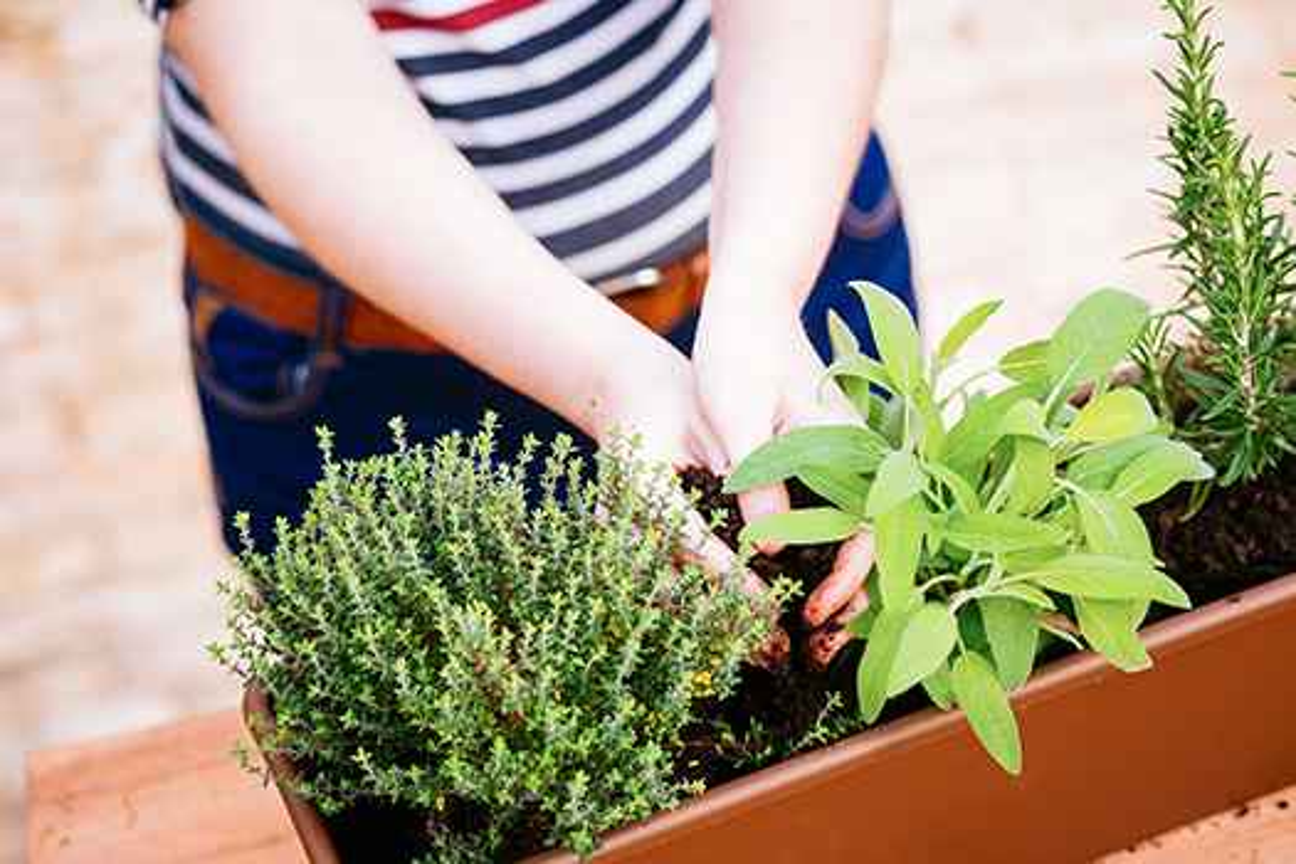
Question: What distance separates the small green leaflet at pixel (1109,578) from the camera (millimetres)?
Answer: Around 735mm

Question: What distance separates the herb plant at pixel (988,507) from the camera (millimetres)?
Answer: Around 768mm

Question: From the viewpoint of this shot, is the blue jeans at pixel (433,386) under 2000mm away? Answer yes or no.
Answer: Yes

